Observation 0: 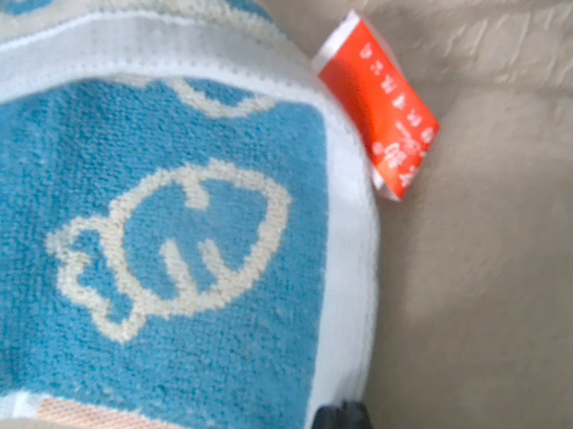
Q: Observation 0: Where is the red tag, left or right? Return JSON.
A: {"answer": "right"}
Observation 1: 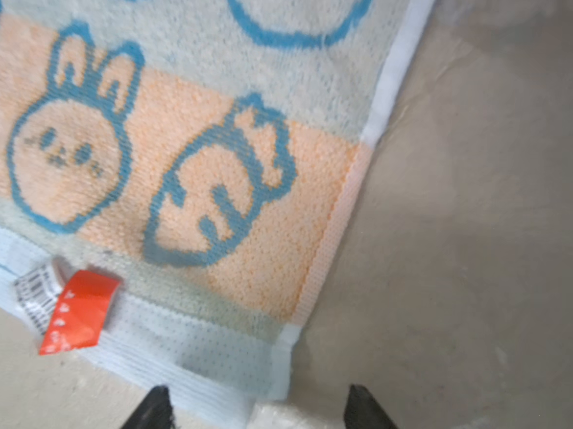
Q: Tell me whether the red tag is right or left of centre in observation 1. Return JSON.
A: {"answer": "left"}
